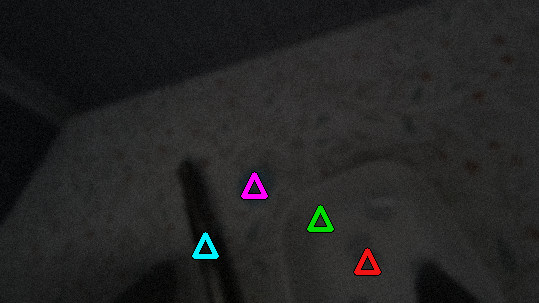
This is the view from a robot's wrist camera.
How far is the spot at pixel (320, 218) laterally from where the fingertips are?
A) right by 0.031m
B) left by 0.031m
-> A
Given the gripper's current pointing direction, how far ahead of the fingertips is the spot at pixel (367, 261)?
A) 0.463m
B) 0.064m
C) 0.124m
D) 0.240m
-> C
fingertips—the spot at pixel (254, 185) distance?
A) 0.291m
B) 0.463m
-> A
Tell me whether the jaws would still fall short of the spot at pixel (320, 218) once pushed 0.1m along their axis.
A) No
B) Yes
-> B
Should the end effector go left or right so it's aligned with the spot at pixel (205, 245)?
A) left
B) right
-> A
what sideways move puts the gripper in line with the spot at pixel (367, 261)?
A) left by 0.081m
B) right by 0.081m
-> B
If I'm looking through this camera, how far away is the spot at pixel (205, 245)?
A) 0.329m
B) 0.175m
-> A
